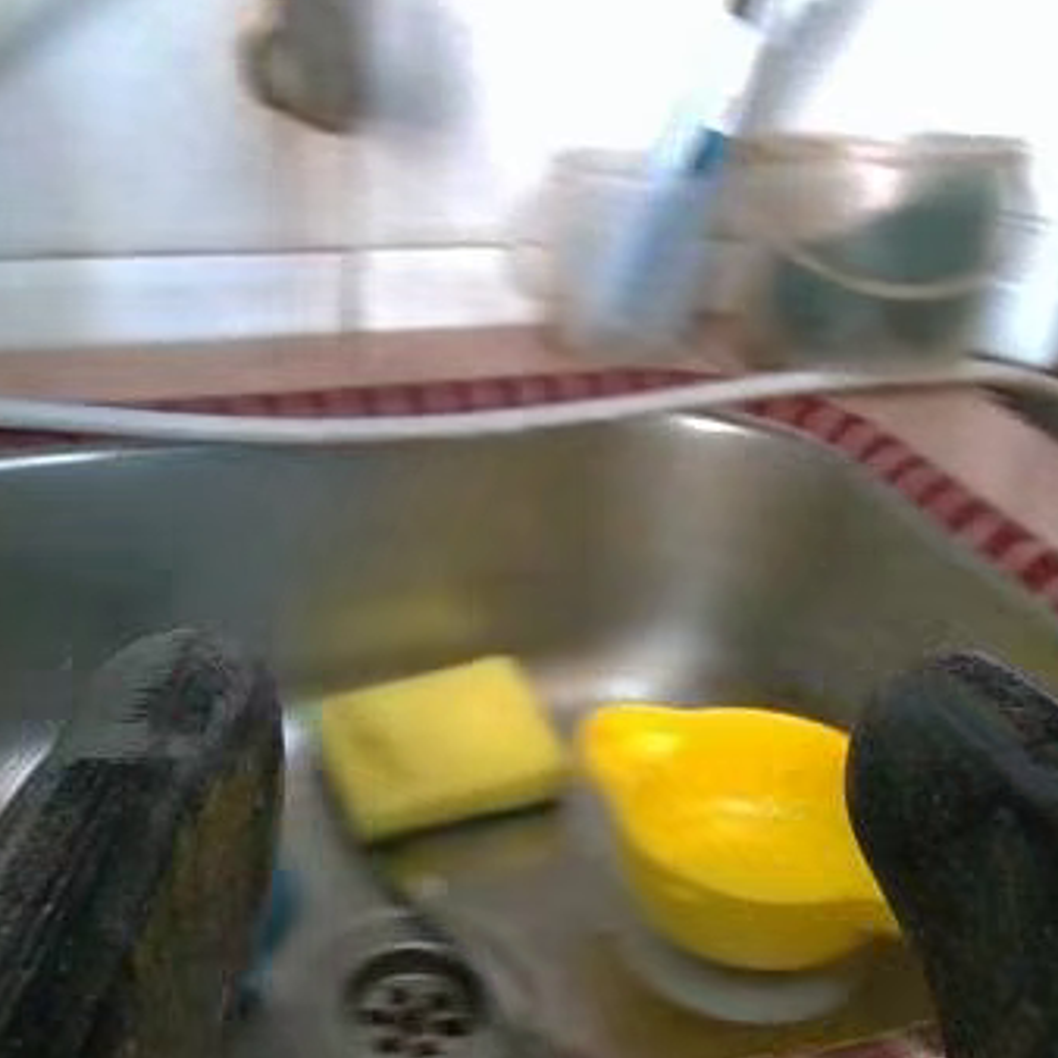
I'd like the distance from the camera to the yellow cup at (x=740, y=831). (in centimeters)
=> 45.4
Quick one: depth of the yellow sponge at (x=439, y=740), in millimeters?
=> 514
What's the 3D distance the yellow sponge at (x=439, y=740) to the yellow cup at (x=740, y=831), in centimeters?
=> 12.8
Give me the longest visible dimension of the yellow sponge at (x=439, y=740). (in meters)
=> 0.095
